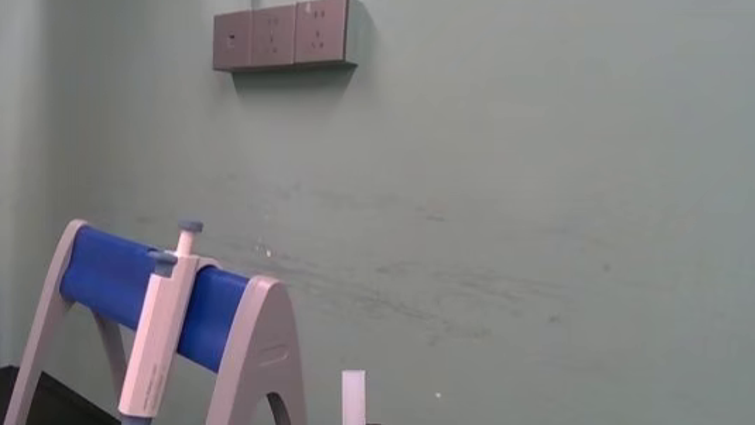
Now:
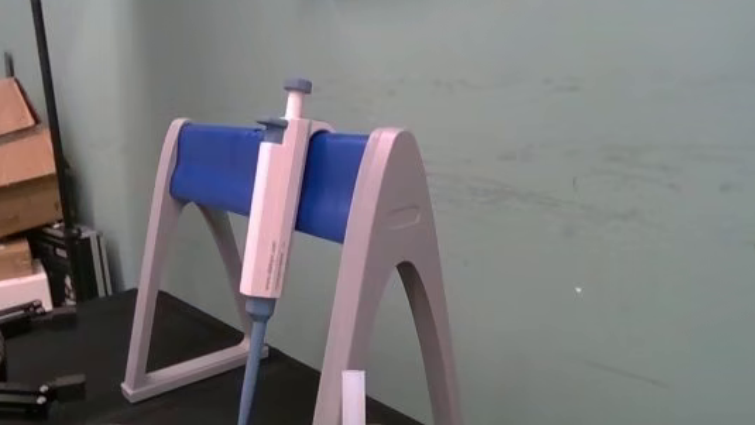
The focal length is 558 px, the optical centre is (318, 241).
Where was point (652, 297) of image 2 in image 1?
[497, 407]
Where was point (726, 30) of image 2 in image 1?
[554, 192]
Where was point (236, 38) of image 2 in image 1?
[144, 122]
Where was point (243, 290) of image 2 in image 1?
[122, 406]
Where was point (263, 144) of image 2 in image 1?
[153, 276]
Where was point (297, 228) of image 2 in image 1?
[178, 351]
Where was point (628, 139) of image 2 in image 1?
[481, 268]
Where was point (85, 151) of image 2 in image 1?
out of view
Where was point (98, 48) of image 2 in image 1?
out of view
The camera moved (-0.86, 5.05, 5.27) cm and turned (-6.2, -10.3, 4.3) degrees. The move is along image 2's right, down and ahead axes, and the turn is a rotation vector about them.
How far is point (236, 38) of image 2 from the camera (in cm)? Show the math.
Match in image 1: (144, 122)
Lens distortion: small
Corrected for the turn = (144, 122) rotated by (6.2, 10.3, -4.3) degrees = (236, 73)
Shift in y = 73 − 38 = 35 px
Pixels from centre = 73 − 241 = -168 px
Depth = (focal length × move down − pixels from centre × move ahead) ÷ shift = (558 × 5.05 − (-168) × 5.27) ÷ 35 = (2817.9 − (-885.36)) ÷ 35 = 3703.26 ÷ 35 = 105.8 cm
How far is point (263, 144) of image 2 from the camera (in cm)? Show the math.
Match in image 1: (153, 276)
Lens distortion: small
Corrected for the turn = (153, 276) rotated by (6.2, 10.3, -4.3) degrees = (259, 223)
Shift in y = 223 − 144 = 79 px
Pixels from centre = 223 − 241 = -18 px
Depth = (focal length × move down − pixels from centre × move ahead) ÷ shift = (558 × 5.05 − (-18) × 5.27) ÷ 79 = (2817.9 − (-94.86)) ÷ 79 = 2912.76 ÷ 79 = 36.9 cm
